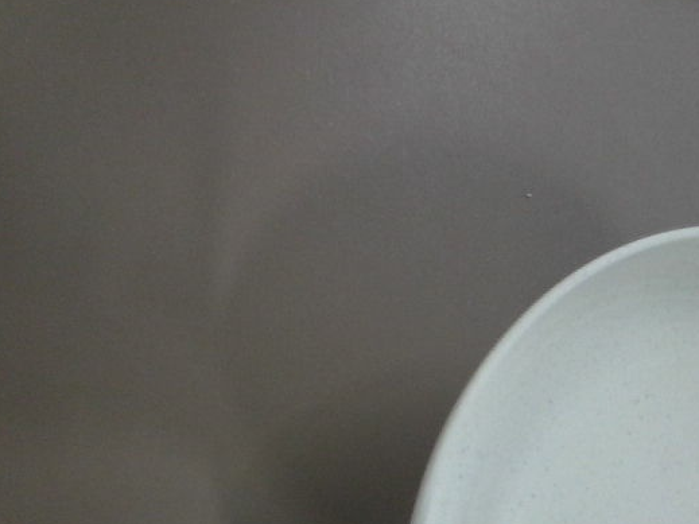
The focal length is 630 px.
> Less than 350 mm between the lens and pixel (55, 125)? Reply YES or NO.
YES
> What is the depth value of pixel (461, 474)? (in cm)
The depth is 17.1 cm.
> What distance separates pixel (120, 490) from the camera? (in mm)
214 mm or so.
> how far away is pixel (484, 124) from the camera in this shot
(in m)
About 0.273 m from the camera.
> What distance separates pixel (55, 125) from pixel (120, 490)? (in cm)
Close to 12.8 cm.
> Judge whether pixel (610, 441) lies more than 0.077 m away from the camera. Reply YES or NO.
YES
